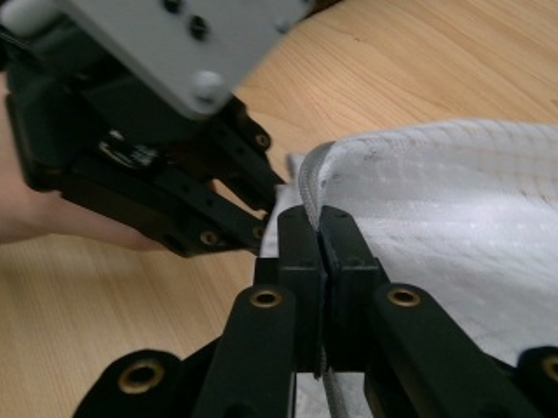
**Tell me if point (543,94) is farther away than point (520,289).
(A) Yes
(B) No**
(A) Yes

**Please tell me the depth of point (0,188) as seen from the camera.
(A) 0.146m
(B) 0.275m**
(A) 0.146m

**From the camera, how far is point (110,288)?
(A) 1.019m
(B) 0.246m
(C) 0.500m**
(B) 0.246m

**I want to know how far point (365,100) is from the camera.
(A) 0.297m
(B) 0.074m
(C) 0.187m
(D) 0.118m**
(A) 0.297m

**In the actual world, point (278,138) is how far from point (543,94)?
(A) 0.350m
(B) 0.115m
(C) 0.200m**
(C) 0.200m

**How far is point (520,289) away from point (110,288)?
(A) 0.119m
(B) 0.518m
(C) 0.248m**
(C) 0.248m

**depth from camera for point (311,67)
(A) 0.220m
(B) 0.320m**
(B) 0.320m

